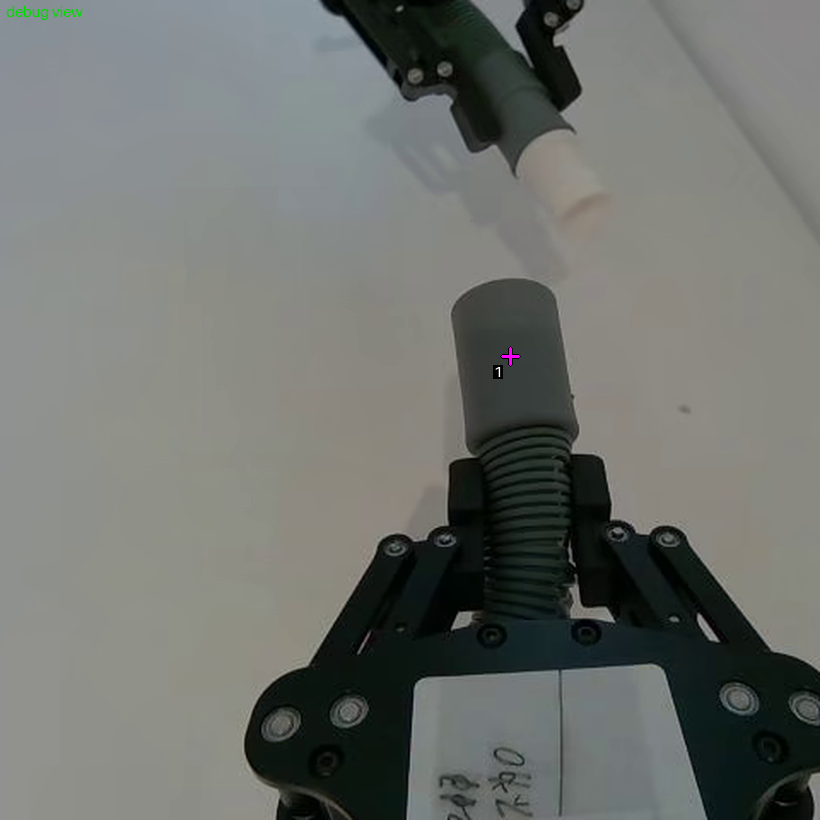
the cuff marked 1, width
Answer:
2.7cm
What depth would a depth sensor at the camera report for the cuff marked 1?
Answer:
16.9cm
